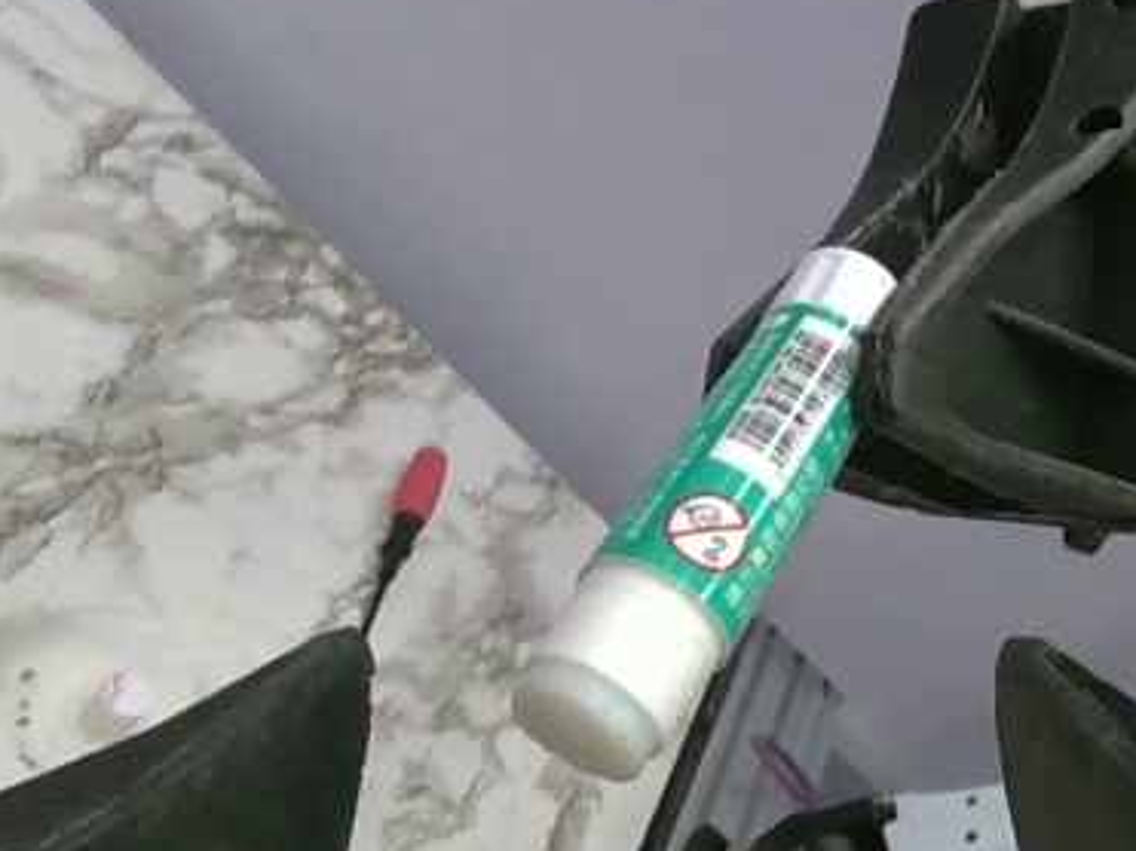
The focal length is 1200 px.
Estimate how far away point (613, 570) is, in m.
0.134
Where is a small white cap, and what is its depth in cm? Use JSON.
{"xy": [635, 650], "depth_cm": 12.7}
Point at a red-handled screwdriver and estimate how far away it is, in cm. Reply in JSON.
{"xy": [414, 494], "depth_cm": 66.6}
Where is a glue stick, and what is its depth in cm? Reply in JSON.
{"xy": [675, 586], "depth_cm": 13.1}
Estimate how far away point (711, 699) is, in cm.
78.8
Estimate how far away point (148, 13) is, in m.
0.759
